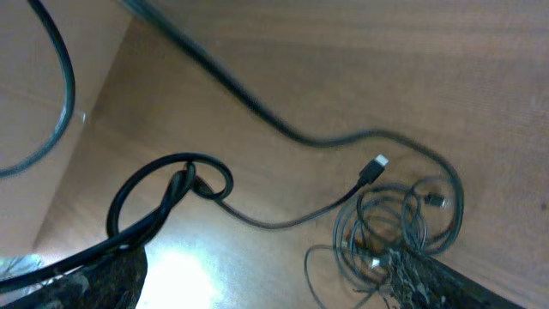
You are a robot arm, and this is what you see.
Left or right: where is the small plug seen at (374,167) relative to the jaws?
Right, as far as I can tell.
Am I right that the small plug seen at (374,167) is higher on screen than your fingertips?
Yes.
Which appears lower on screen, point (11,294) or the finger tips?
Point (11,294) is lower in the image.
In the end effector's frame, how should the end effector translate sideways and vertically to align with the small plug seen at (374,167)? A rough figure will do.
It's 136 millimetres right and 101 millimetres down.
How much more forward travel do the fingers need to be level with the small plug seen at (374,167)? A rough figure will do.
It's 263 millimetres.
